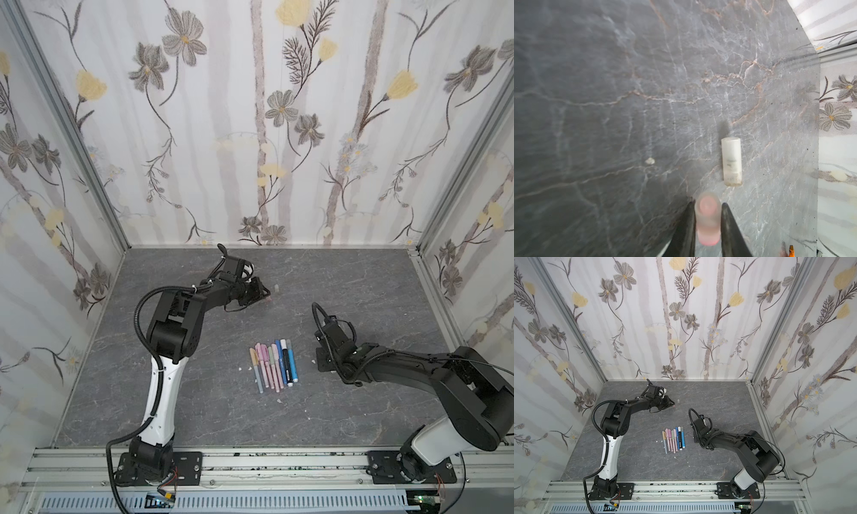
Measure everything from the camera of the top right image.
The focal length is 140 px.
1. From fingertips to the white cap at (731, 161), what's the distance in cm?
3.6
